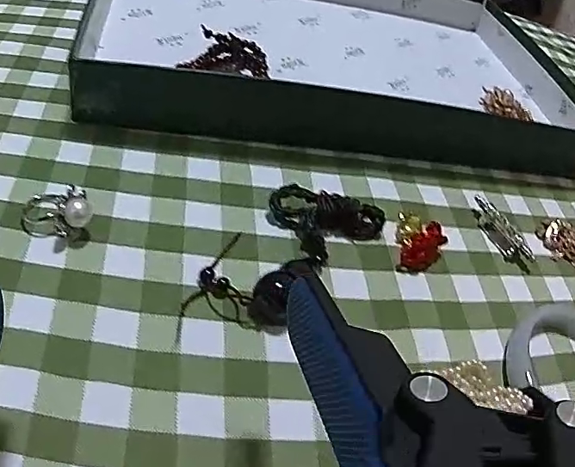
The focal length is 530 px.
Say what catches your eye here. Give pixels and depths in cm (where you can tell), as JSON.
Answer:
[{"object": "green tray", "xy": [318, 115], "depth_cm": 24.9}, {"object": "pale jade bangle", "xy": [568, 353]}, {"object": "dark cord pendant", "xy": [272, 284]}, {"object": "pearl ring", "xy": [60, 211]}]

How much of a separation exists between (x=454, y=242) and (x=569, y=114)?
183 mm

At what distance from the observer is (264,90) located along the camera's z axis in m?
0.233

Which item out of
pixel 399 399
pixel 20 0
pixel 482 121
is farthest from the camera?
pixel 20 0

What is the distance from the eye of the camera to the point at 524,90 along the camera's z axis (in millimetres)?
390

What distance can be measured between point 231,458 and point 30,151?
0.156 metres

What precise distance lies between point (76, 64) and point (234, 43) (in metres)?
0.107

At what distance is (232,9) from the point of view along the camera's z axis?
0.361 m

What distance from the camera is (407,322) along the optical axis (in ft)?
0.670

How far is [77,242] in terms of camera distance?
187 mm

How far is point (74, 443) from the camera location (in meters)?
0.138

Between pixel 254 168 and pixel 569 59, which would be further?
pixel 569 59

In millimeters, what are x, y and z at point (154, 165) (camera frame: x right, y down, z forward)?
(-59, -30, 228)

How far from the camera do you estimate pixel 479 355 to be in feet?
0.659

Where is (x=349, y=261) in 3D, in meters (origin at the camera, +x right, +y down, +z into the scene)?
(0.026, 0.012, 0.219)

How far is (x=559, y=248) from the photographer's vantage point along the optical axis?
259 mm

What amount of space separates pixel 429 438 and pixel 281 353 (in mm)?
109

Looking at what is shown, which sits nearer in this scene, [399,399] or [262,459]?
[399,399]
